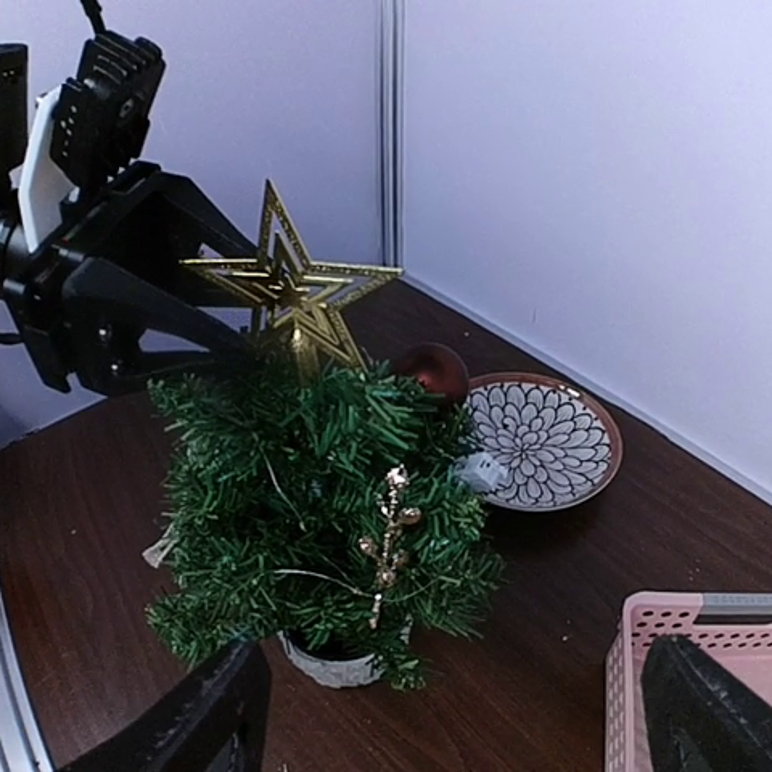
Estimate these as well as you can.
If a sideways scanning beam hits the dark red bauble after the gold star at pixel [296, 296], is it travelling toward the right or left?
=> Right.
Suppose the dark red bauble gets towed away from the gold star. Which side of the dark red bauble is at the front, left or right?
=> Right.
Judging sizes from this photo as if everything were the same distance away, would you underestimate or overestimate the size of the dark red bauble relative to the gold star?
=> Underestimate.
